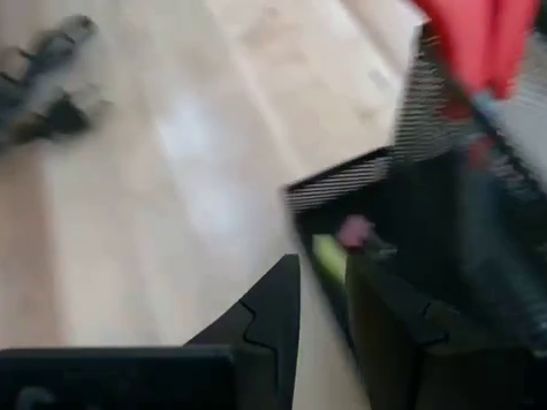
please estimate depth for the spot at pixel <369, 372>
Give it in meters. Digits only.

0.083

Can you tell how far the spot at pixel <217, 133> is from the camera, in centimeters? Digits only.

22.9

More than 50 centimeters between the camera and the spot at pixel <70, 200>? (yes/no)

No

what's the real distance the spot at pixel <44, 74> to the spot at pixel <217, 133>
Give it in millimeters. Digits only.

129

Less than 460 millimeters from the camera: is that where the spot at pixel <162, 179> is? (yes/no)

Yes

